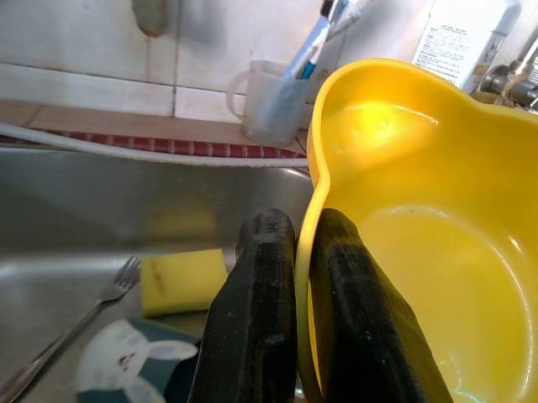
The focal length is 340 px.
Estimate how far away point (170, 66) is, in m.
0.371
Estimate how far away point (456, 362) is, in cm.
13.0
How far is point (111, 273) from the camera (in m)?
0.376
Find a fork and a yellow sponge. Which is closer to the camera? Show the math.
Fork: pixel (66, 332), depth ≈ 32.2 cm
Yellow sponge: pixel (182, 283), depth ≈ 36.6 cm
Compare the depths: 32.2 < 36.6
Answer: fork
